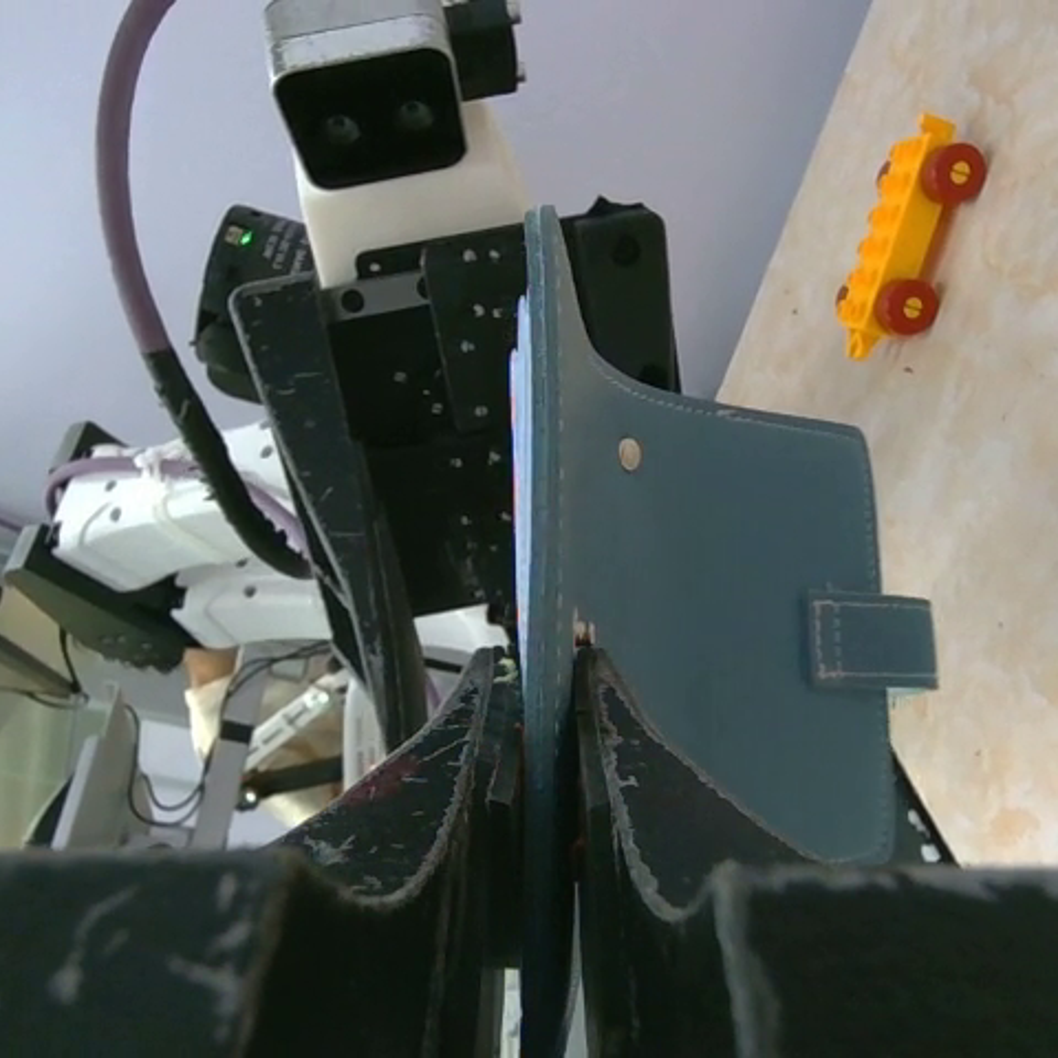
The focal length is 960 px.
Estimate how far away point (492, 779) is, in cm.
9.1
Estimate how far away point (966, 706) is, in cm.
37.0
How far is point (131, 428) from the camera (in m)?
0.769
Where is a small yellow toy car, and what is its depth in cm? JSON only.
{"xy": [933, 175], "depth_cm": 44.5}
